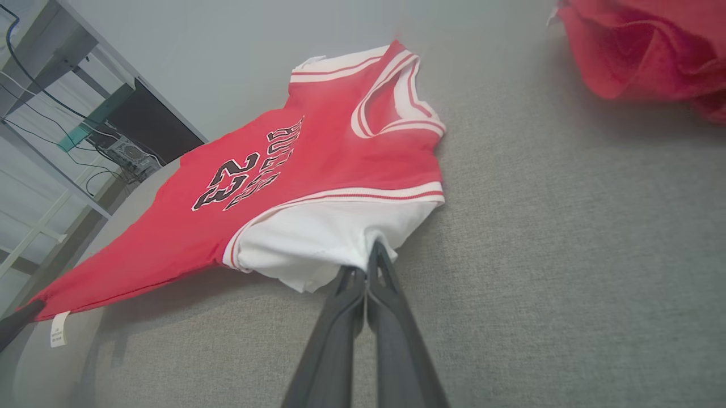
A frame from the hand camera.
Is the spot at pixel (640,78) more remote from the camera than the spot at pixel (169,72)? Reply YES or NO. NO
